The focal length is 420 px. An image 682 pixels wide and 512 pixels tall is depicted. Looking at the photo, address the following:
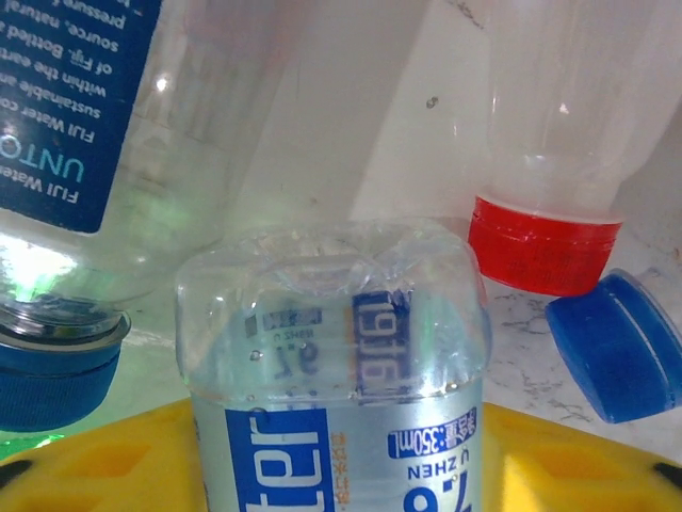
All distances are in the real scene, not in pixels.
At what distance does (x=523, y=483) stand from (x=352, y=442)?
25 mm

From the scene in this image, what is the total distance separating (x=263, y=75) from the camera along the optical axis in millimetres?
109

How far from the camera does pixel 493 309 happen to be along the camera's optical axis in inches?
4.66

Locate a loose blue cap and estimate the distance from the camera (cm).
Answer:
(618, 341), 8.8 cm

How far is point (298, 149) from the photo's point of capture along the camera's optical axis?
11.2cm

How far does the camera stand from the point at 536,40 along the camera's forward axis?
91 mm

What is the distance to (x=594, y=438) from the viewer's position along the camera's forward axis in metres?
0.072

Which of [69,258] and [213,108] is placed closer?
[69,258]

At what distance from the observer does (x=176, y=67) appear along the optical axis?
0.208ft

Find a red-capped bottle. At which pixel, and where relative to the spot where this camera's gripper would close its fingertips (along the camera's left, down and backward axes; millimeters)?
(549, 160), offset (-41, -56, 10)

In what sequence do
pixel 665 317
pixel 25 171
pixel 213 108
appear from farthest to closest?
pixel 213 108 > pixel 665 317 > pixel 25 171

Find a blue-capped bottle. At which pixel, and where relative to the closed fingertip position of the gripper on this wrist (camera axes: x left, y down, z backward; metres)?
(108,140), offset (0.035, -0.053, 0.032)

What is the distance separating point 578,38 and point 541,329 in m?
0.076

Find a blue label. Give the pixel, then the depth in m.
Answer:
(279,459), 0.064 m

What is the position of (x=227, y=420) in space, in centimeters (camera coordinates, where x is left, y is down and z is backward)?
(1.8, 2.5, -6.5)

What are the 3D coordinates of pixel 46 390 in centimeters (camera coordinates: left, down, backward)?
(6.3, 2.8, -8.9)

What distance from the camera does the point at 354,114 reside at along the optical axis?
4.31 inches

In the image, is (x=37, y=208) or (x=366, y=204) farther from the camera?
(x=366, y=204)

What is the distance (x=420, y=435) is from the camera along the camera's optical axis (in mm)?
64
